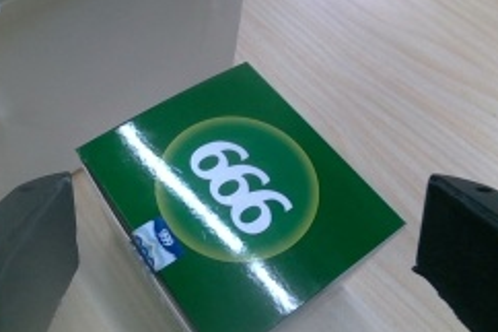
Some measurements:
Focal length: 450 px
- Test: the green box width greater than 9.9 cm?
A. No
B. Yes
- A. No
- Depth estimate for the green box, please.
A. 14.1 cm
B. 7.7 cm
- A. 14.1 cm
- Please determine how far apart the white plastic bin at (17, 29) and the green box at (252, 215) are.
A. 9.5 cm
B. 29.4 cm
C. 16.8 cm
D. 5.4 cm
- A. 9.5 cm
